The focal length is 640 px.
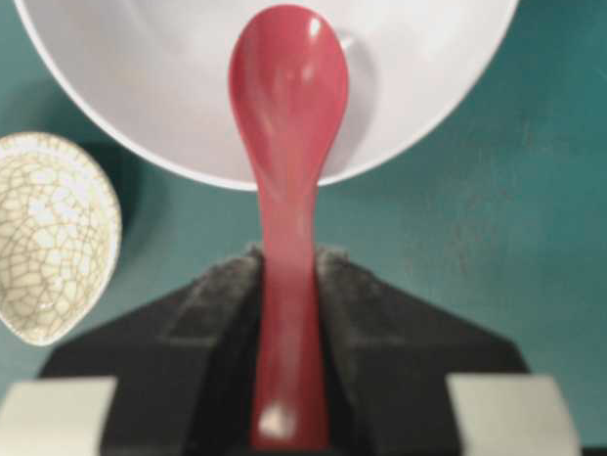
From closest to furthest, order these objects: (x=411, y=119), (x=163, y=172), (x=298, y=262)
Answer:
1. (x=298, y=262)
2. (x=411, y=119)
3. (x=163, y=172)

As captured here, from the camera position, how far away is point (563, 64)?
257 millimetres

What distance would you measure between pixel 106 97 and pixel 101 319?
0.125m

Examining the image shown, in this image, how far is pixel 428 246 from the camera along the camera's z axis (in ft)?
0.916

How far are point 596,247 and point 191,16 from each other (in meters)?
0.196

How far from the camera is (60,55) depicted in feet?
0.619

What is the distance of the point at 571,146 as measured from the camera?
26.7 cm

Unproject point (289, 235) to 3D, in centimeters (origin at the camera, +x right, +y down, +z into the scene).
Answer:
(-0.3, 0.2, 15.7)

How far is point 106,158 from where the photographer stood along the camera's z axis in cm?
26.5

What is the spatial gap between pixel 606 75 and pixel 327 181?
0.136m

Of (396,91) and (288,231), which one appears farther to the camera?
(396,91)

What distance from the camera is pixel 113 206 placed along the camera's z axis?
9.61 inches

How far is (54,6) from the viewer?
0.191m

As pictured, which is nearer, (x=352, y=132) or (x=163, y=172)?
(x=352, y=132)

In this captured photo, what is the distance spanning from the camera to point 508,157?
0.268m

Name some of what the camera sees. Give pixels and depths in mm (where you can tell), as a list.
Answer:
- spoon (287, 108)
- bowl (136, 90): 208 mm

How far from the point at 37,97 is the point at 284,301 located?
16.6 cm

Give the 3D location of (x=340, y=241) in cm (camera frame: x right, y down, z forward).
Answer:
(1.6, 0.6, 27.8)
